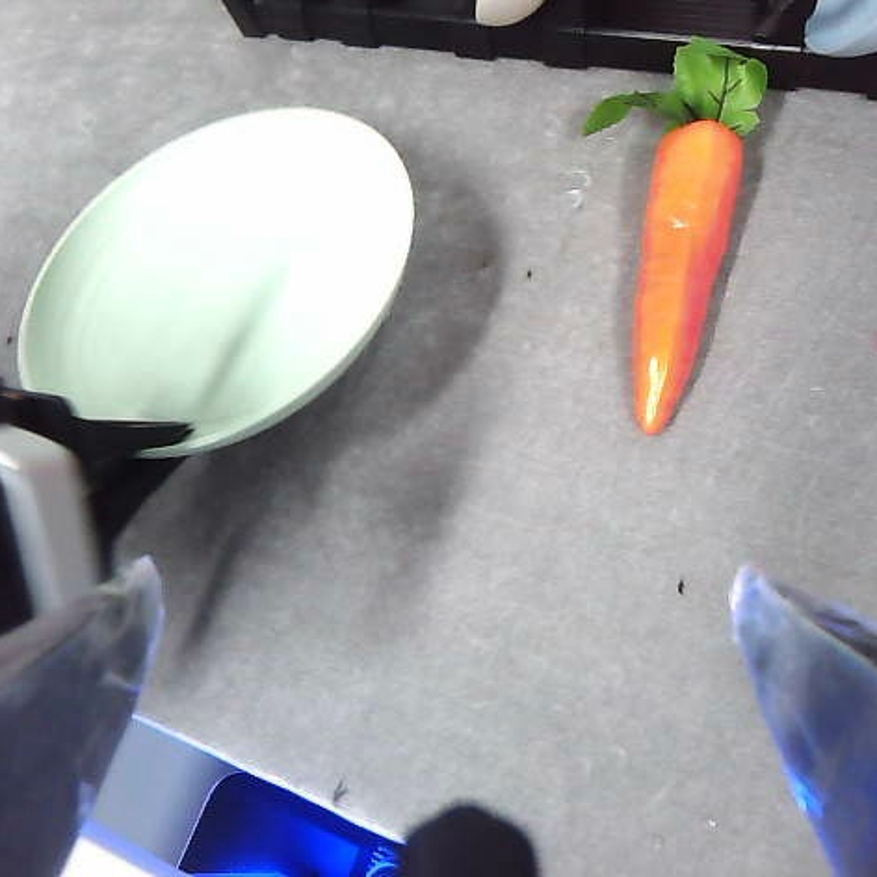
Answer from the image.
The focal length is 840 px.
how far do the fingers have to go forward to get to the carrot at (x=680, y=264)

approx. 9.4 inches

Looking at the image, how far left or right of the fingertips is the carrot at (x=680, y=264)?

3.8 inches to the right

